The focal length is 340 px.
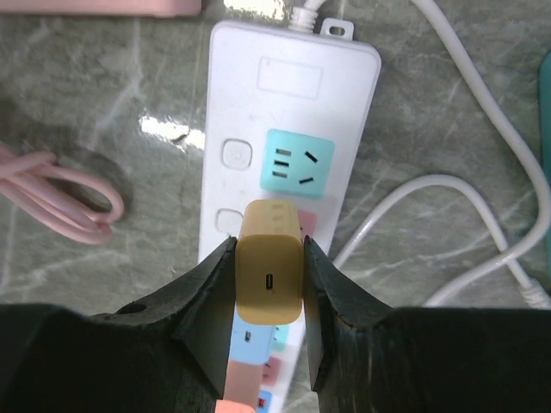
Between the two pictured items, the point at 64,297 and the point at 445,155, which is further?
the point at 64,297

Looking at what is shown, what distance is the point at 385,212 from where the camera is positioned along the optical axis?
0.215m

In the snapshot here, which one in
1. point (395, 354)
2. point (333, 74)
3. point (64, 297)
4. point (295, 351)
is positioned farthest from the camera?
point (64, 297)

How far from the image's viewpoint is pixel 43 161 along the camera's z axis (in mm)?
202

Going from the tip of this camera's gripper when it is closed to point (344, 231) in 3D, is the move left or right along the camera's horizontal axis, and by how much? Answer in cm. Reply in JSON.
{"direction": "right", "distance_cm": 4.7}

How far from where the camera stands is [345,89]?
0.506ft

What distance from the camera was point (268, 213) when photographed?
0.498ft

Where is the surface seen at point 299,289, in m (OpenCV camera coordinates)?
(0.007, 0.034, 0.137)

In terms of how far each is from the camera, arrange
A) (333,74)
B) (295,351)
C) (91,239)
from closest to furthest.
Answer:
(333,74) < (91,239) < (295,351)

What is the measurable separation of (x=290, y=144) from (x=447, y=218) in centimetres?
11.5

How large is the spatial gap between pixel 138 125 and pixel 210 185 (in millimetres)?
66

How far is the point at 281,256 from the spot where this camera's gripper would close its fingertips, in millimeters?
18

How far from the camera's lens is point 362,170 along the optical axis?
204mm

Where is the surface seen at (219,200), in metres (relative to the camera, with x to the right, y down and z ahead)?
(-0.035, -0.003, 0.191)

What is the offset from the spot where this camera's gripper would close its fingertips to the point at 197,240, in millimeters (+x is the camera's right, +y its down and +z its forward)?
(-55, 7, 94)

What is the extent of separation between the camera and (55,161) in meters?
0.211

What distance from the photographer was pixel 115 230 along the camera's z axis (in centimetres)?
24.9

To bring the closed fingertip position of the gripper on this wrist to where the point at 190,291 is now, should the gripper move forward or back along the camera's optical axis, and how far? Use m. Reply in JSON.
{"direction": "back", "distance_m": 0.061}

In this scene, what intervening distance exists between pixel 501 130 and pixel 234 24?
144 mm

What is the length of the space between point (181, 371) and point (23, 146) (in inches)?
9.05

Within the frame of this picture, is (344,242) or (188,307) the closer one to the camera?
(188,307)

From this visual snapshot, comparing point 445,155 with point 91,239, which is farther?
point 91,239

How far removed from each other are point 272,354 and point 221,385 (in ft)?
0.457

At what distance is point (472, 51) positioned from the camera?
0.167 m

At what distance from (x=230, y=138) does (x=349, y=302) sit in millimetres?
116

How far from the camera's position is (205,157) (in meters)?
0.181

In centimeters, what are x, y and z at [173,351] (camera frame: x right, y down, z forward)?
(-2.1, 2.9, 6.6)
